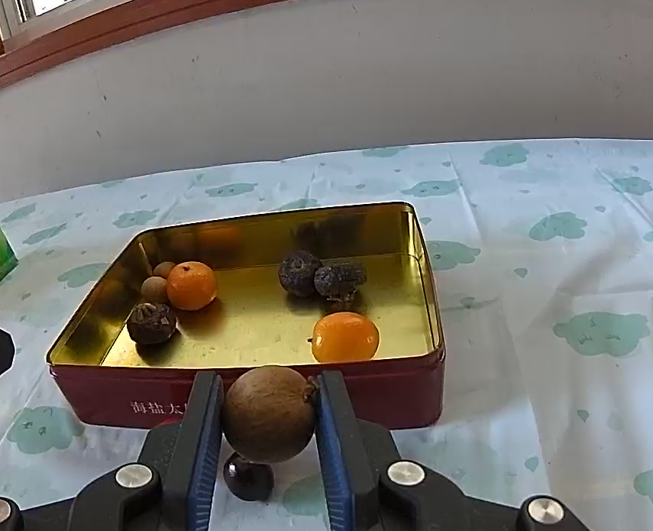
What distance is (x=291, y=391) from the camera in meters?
0.113

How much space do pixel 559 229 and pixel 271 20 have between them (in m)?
0.522

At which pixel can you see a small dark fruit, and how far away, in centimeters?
[248,477], 21.2 centimeters

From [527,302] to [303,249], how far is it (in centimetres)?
18.7

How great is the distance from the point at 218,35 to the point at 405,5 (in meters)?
0.299

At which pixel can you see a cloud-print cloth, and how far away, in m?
(613, 358), 0.258 m

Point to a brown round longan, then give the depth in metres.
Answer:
[269,413], 0.109 metres

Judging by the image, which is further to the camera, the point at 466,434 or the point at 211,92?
the point at 211,92

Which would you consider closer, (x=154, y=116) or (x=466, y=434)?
(x=466, y=434)

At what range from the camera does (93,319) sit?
1.035 ft

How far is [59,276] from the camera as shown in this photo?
456 millimetres

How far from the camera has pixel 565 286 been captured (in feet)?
1.068

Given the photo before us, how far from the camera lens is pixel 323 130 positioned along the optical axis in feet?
2.422

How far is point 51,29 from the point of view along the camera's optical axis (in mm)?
783

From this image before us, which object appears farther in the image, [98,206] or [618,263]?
[98,206]

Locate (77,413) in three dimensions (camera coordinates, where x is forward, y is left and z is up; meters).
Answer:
(0.268, 0.162, -0.099)

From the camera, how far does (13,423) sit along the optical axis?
0.893 feet

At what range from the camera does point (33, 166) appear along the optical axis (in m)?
0.852

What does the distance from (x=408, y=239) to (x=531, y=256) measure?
0.347ft

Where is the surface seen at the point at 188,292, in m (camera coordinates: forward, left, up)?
(0.355, 0.107, -0.021)
